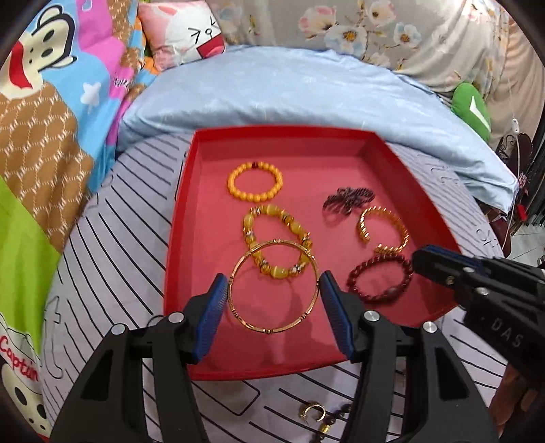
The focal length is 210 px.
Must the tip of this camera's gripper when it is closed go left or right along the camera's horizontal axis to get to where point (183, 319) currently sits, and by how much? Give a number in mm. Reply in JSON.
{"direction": "left", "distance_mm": 36}

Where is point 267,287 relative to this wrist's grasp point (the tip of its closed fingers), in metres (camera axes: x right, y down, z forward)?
(-0.004, 0.019, 0.034)

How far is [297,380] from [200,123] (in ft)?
1.205

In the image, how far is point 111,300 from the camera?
0.142 meters

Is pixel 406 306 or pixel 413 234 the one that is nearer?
pixel 406 306

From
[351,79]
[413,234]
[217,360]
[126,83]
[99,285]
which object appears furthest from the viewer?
[351,79]

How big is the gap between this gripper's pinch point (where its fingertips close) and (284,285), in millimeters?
42

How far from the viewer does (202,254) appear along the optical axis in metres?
0.179

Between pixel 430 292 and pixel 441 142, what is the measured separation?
380mm

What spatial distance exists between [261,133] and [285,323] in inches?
8.18

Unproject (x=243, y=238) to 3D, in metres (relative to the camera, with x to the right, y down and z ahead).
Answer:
(-0.026, 0.015, 0.192)

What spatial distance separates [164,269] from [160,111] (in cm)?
29.0

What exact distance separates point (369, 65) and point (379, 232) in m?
1.040

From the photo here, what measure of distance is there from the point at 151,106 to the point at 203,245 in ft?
1.054

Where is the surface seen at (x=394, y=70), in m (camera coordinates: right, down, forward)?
(0.689, -0.849, 0.790)

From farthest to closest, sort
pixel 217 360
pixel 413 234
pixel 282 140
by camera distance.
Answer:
pixel 282 140 → pixel 413 234 → pixel 217 360

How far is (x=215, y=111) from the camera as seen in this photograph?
0.992 ft

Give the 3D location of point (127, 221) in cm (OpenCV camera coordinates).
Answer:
(-16.4, 0.0, 19.7)

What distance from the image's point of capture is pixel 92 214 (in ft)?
0.651

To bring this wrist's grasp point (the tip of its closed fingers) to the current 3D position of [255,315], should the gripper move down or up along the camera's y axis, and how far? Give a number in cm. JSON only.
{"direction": "down", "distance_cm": 3.7}

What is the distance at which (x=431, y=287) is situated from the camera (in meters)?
0.163

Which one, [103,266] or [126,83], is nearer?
[103,266]

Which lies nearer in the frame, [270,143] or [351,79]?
[270,143]

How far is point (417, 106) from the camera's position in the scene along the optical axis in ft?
1.586

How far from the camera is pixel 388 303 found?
15.6 cm

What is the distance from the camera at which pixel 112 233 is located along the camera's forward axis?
185mm

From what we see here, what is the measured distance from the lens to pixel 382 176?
249 millimetres
